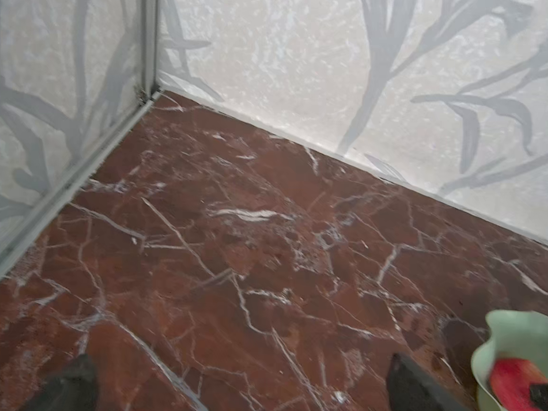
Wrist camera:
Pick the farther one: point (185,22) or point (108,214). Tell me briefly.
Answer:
As for point (185,22) and point (108,214), the farther away is point (185,22).
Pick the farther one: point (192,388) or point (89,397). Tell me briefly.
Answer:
As for point (192,388) and point (89,397), the farther away is point (192,388).
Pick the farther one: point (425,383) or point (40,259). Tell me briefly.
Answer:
As for point (425,383) and point (40,259), the farther away is point (40,259).
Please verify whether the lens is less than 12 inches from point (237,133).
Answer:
no
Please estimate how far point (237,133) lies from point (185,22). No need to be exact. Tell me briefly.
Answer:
From point (237,133) to point (185,22) it is 8 inches.
